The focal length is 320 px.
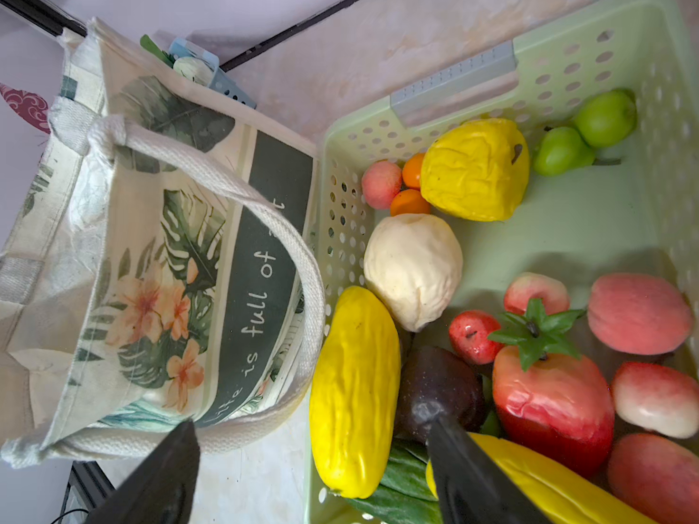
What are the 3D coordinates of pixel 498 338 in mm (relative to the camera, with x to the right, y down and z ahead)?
(87, 42, 203)

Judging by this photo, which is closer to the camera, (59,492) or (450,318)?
(450,318)

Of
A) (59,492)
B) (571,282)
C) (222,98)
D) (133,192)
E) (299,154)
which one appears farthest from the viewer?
(59,492)

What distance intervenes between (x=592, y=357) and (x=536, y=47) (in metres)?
0.177

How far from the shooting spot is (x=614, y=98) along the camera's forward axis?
21.7cm

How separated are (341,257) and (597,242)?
176mm

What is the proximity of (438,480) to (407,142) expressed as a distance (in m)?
0.233

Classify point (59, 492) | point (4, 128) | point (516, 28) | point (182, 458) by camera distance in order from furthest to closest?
point (59, 492), point (4, 128), point (516, 28), point (182, 458)

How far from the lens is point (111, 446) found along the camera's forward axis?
15.0cm

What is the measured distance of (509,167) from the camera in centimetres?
22.0

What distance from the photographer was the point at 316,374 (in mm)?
214

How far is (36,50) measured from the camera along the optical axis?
0.508 m

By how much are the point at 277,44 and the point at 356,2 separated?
14.7cm

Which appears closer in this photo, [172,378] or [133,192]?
[133,192]

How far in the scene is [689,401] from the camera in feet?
0.574

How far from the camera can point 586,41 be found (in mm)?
193

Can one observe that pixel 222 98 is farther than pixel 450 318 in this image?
No

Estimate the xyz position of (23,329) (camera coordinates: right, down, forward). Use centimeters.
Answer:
(-28.5, 5.6, 24.9)

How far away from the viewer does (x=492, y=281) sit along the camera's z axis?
25.6 centimetres

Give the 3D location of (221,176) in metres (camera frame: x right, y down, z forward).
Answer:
(-0.073, -0.045, 0.171)

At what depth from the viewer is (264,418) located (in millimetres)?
191

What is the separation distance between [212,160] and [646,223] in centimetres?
26.3

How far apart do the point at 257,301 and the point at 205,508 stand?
0.997ft
